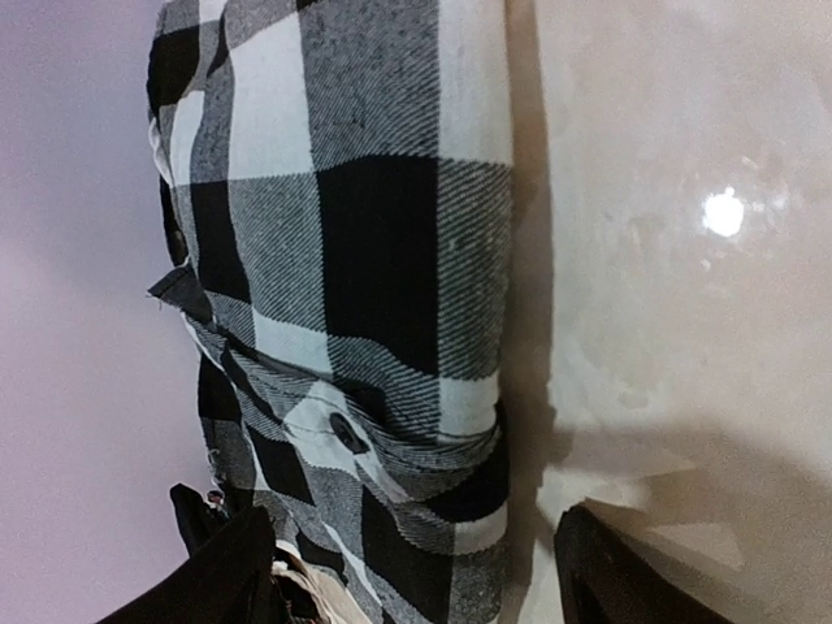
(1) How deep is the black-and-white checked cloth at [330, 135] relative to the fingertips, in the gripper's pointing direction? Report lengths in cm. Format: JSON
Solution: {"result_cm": 4}
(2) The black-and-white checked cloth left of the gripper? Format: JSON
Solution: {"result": true}
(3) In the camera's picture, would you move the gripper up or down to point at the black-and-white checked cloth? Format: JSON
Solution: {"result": "up"}
